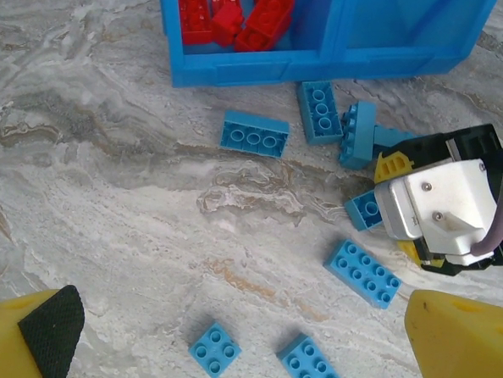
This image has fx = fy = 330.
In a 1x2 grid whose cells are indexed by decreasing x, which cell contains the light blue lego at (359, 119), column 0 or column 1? Column 0
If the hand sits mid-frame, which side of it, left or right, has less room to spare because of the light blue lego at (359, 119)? Right
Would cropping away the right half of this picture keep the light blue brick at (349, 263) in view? No
